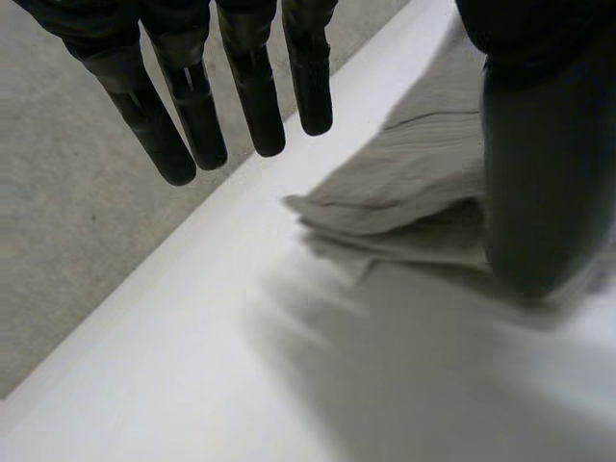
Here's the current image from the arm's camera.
Out of pixel [88, 95] and pixel [175, 274], which is closer in?
Answer: pixel [175, 274]
Is pixel [161, 376] farther from the camera than pixel [52, 57], or is it the other way around?
Answer: pixel [52, 57]
Let me know the depth of pixel [263, 175].
Answer: 53.1 cm
Could you check if pixel [16, 355] is closer to the camera than 120 cm? Yes or no?
Answer: yes
